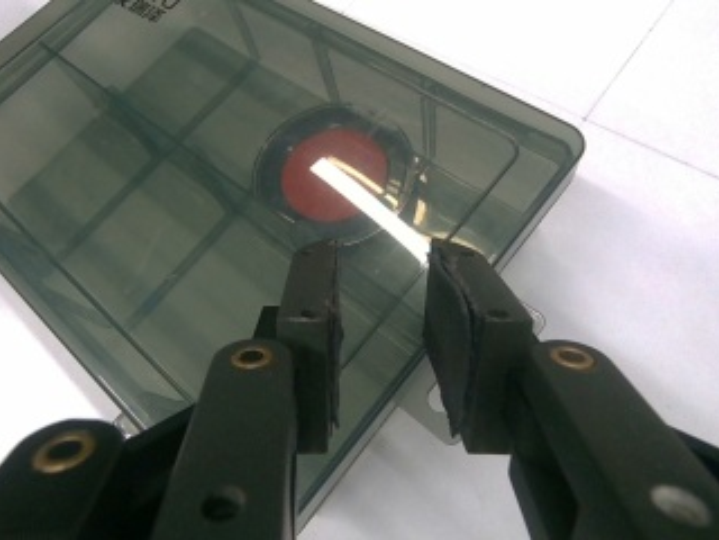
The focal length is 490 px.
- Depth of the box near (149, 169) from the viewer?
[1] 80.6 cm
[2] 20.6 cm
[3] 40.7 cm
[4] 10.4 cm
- [2]
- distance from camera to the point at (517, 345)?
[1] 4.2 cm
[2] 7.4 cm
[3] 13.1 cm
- [2]
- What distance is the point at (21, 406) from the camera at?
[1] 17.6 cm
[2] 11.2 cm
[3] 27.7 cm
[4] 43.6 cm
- [1]
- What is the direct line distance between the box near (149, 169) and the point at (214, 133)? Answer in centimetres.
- 3.2 cm
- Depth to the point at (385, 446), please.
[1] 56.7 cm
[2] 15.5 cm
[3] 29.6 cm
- [2]
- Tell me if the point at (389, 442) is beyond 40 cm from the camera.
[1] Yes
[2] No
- [2]
